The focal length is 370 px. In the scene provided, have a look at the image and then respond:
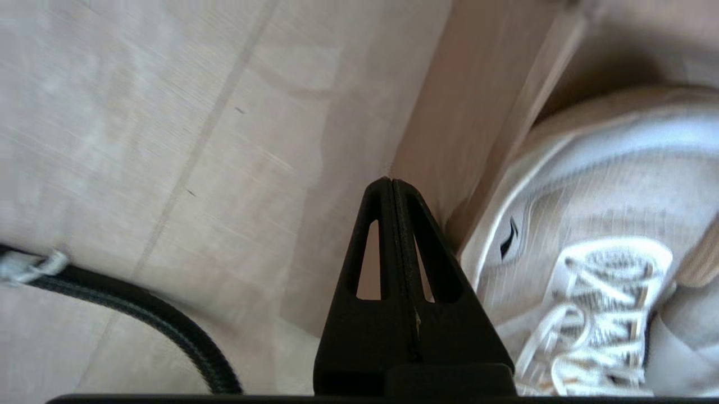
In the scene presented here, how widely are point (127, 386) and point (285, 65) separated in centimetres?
42.5

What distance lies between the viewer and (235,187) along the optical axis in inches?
10.81

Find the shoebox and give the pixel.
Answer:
(449,129)

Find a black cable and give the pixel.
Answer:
(140, 309)

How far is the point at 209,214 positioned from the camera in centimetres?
28.9

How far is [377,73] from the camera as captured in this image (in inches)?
8.84

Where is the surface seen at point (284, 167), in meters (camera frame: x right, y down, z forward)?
(-0.053, -0.028, 0.264)

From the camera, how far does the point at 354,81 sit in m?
0.23

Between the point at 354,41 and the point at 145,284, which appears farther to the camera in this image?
the point at 145,284

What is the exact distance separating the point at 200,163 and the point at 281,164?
59 mm

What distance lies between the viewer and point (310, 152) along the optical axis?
0.26m

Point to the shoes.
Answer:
(590,224)

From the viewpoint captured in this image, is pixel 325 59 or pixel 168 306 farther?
pixel 168 306

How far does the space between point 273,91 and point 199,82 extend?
4.7 centimetres

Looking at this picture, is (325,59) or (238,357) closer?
(325,59)

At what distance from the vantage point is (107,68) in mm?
228

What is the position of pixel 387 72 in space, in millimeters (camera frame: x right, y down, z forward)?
(18, -83, 224)

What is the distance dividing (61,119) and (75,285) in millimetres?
153

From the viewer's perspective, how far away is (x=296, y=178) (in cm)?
26.9

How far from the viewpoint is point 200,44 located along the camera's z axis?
0.22 meters
